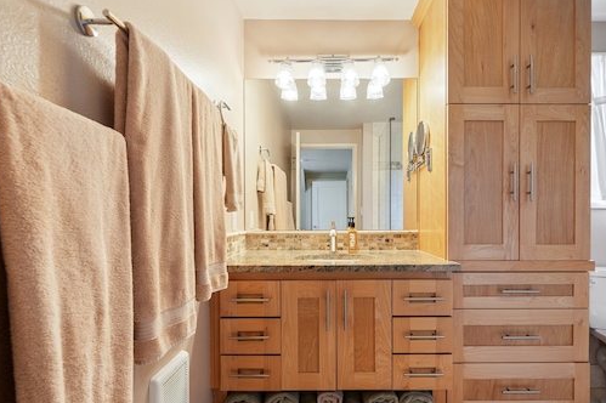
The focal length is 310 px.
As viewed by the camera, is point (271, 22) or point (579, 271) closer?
point (579, 271)

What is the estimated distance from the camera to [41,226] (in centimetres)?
49

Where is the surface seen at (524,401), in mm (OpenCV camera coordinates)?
(1096, 989, 1372)

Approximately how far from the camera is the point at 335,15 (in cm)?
206

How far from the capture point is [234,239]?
1.82 metres

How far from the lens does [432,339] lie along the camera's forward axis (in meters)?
1.33

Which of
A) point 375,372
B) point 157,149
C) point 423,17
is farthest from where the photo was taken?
point 423,17

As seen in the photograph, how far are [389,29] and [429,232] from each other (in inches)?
53.9

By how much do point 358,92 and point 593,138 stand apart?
1.54m

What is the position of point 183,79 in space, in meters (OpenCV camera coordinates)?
(-0.36, -0.37, 1.02)

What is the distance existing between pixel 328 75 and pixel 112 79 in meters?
1.45

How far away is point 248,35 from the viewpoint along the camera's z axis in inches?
84.9

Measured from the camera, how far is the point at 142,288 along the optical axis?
0.76m

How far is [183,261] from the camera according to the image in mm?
896

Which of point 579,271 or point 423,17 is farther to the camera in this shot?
point 423,17

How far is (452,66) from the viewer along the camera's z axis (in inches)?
59.7

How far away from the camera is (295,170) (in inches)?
83.8

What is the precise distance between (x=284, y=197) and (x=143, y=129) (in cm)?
136

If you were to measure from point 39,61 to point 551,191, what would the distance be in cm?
196

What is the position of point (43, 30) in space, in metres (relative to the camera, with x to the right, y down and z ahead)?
(-0.52, -0.34, 0.71)

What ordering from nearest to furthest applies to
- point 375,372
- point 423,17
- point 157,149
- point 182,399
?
point 157,149 < point 182,399 < point 375,372 < point 423,17

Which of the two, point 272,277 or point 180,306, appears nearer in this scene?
point 180,306

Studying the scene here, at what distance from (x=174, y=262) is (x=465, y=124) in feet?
4.72
